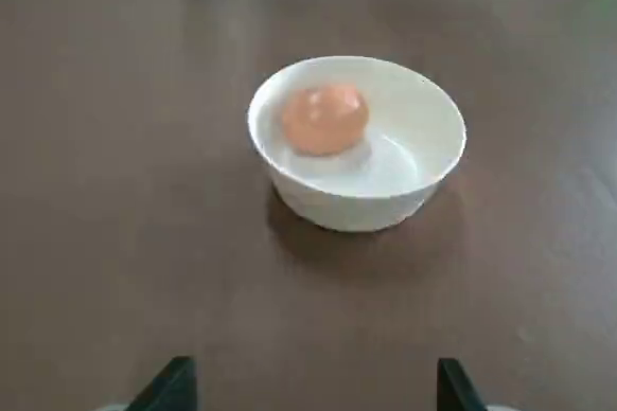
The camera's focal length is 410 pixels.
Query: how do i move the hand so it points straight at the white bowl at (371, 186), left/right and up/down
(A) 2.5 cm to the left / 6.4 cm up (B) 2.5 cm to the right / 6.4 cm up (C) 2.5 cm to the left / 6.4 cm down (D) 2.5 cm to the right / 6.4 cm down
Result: (B) 2.5 cm to the right / 6.4 cm up
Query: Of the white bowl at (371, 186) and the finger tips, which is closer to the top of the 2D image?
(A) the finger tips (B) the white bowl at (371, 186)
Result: (B) the white bowl at (371, 186)
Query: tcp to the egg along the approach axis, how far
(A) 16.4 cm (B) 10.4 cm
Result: (B) 10.4 cm
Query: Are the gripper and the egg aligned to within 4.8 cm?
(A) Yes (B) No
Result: (B) No
